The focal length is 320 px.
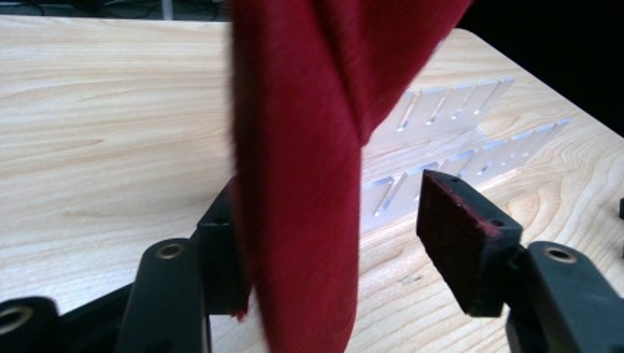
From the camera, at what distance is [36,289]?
0.16 meters

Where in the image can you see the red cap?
(309, 147)
